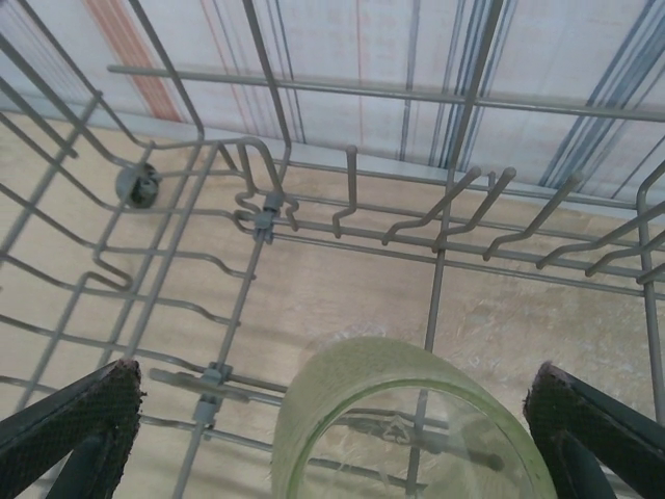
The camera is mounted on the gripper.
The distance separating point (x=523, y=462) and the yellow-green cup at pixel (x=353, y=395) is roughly 36 mm.
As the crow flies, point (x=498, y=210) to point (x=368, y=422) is 171 mm.
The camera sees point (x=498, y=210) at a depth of 290 mm.
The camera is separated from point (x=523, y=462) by 81 mm.
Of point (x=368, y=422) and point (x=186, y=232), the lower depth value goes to point (x=368, y=422).
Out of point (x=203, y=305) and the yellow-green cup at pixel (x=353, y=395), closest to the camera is the yellow-green cup at pixel (x=353, y=395).
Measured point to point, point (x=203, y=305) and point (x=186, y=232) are 62 mm apart.
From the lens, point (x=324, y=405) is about 87 mm away.
